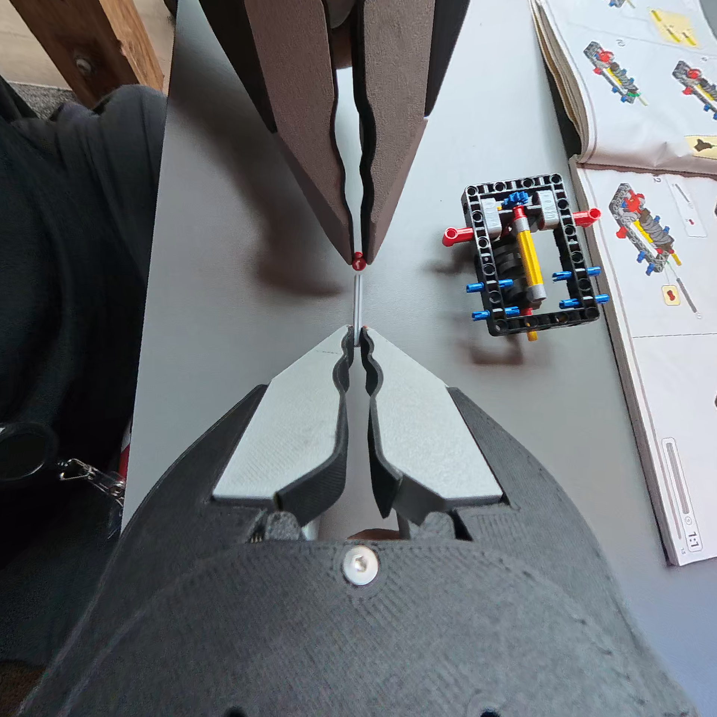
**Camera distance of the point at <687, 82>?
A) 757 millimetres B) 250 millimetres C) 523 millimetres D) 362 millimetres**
B)

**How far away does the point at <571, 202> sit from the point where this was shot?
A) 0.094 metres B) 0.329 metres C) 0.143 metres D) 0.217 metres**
D)

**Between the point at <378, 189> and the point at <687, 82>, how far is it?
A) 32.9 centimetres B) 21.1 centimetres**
A)

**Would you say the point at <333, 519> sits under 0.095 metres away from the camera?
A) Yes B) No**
B)

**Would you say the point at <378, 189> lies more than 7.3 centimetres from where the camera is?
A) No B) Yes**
B)

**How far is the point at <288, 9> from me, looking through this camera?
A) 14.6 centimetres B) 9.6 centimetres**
B)

